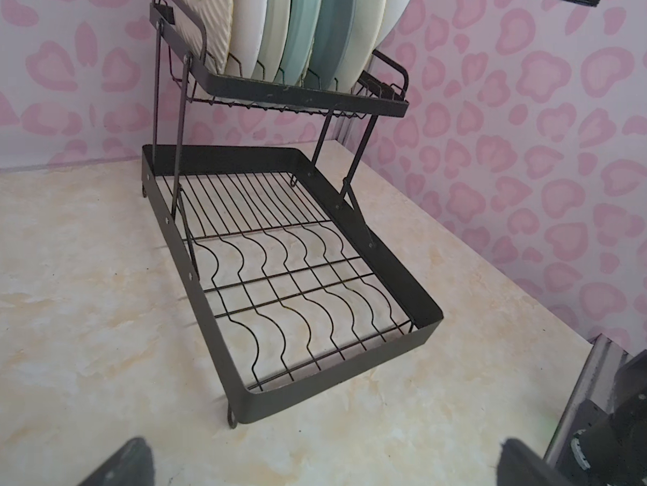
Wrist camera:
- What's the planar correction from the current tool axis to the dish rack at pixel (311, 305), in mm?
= left by 8; down by 198
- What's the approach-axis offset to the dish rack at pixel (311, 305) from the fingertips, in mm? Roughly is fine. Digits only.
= 357
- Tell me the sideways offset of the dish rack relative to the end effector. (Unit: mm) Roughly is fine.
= left by 8
